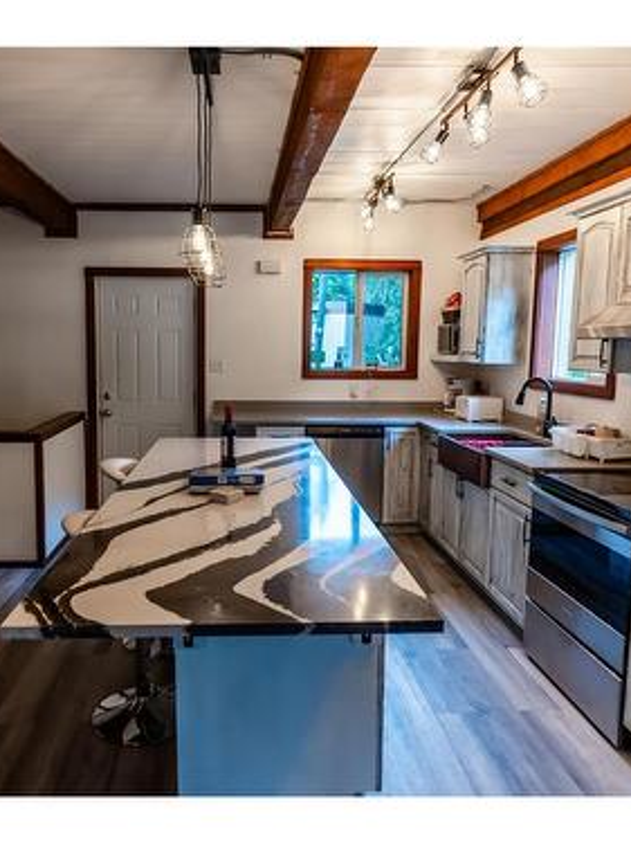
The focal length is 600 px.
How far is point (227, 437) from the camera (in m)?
2.748
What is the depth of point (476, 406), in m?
4.492
